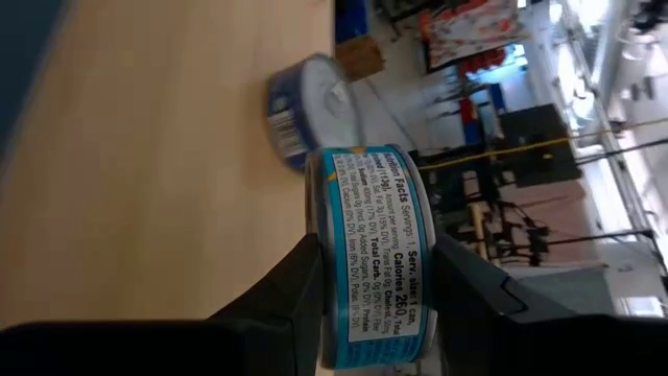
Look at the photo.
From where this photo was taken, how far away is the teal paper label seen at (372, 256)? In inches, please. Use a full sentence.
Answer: In camera coordinates, the teal paper label seen at (372, 256) has a depth of 3.7 in.
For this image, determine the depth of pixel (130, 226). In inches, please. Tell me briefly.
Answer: In camera coordinates, pixel (130, 226) has a depth of 5.3 in.
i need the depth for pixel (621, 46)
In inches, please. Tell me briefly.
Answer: Pixel (621, 46) sits 150.5 in from the camera.
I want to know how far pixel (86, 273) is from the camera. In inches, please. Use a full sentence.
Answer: In this image, the depth of pixel (86, 273) is roughly 4.7 in.
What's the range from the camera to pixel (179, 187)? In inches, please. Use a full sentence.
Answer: The distance from the camera to pixel (179, 187) comes out to 6.2 in.
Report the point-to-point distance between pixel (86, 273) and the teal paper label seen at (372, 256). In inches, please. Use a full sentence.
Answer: The distance from pixel (86, 273) to the teal paper label seen at (372, 256) is 4.0 in.
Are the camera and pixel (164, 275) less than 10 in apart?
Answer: Yes.
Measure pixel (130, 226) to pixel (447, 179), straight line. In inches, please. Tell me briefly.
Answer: The 3D distance between pixel (130, 226) and pixel (447, 179) comes to 113.2 in.
